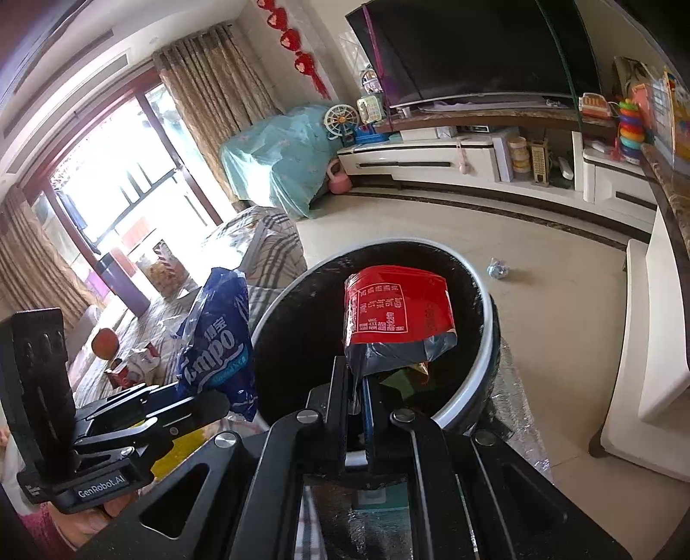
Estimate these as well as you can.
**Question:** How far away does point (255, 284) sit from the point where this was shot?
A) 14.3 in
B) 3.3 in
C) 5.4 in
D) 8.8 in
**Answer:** A

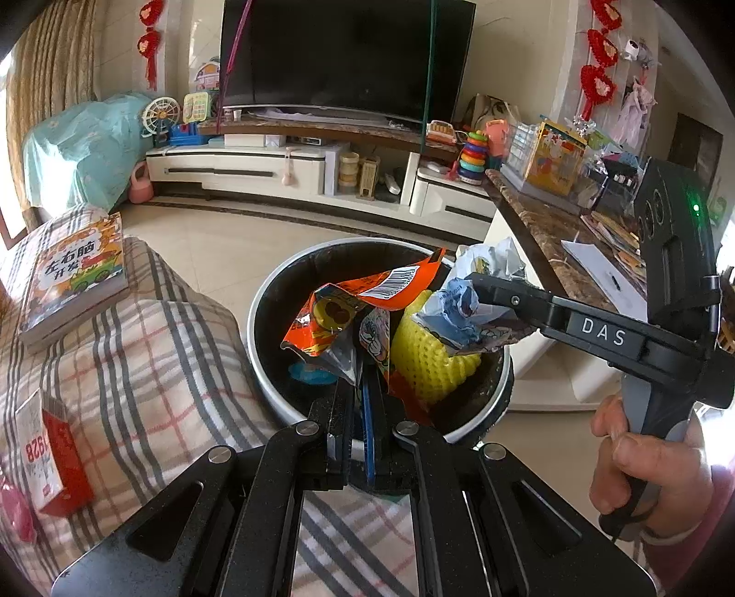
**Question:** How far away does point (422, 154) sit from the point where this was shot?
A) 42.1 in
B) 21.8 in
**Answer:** A

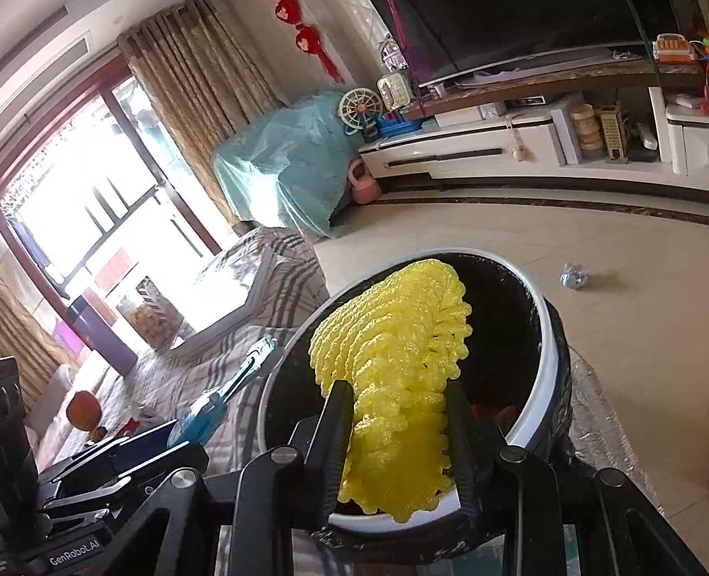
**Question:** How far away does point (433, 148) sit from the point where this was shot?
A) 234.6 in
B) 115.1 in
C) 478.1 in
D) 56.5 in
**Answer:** D

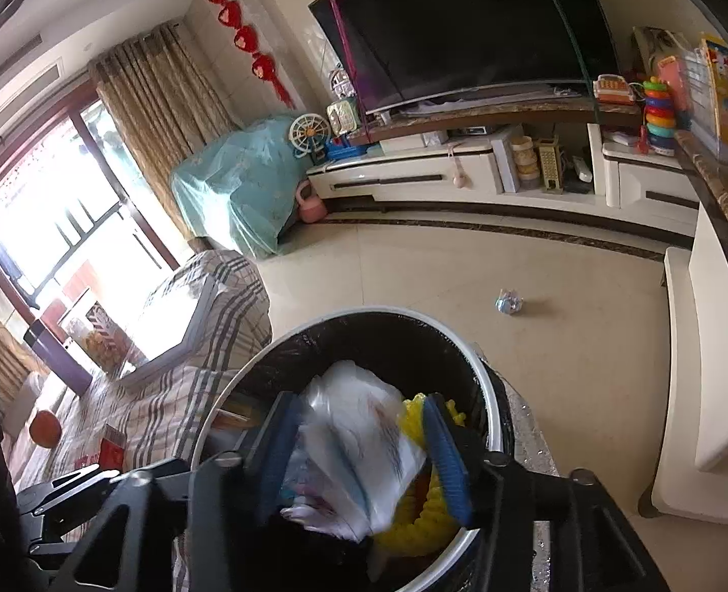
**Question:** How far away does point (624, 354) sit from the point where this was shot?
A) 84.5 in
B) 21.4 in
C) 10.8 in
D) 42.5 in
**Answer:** B

